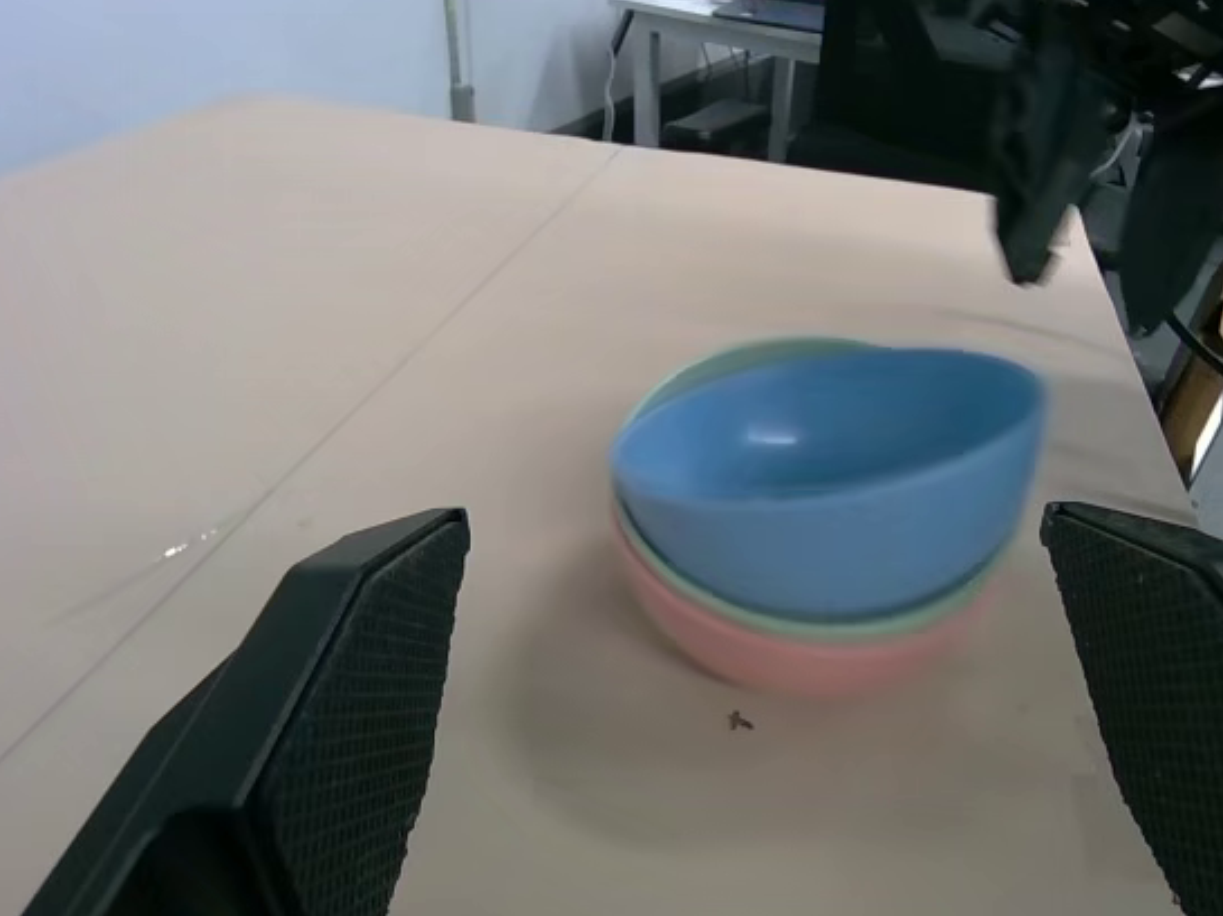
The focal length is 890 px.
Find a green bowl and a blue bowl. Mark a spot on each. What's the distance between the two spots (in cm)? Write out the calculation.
Green bowl: at (903, 623), depth ~ 25.7 cm
Blue bowl: at (769, 449), depth ~ 33.2 cm
Gap across the image ~ 6.0 cm
Depth gap = 33.2 - 25.7 = 7.5 cm
Total distance = sqrt(gap across the image**2 + depth gap**2) = sqrt(6.0**2 + 7.5**2) = 9.6 cm
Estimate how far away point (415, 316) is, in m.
0.504
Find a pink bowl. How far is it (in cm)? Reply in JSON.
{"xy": [838, 661], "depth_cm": 26.3}
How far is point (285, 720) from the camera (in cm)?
6.2
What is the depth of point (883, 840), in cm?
25.0
